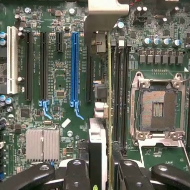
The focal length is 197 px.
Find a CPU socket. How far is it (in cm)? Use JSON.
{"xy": [160, 107], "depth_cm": 27.1}
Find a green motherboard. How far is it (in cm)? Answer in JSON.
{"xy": [52, 92], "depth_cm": 26.7}
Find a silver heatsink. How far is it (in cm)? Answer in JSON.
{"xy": [43, 144], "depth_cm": 26.6}
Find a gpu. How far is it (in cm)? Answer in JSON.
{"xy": [100, 43], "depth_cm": 13.6}
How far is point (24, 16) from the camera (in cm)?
26.0
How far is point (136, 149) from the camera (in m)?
0.274
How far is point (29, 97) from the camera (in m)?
0.259
